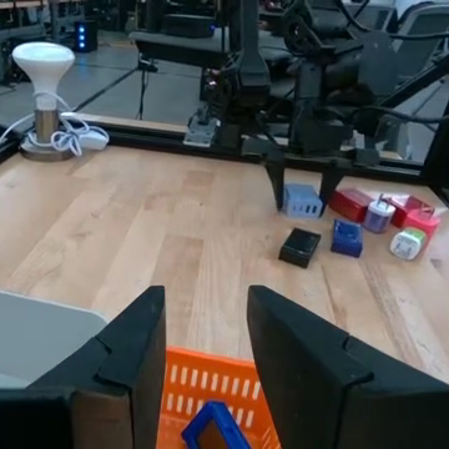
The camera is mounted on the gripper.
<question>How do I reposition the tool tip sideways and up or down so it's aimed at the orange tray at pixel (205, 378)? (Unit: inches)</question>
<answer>Right 0.6 in / down 5.2 in</answer>
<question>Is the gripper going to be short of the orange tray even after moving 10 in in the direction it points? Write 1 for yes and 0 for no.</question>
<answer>0</answer>
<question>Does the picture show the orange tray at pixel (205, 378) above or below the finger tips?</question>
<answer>Below</answer>
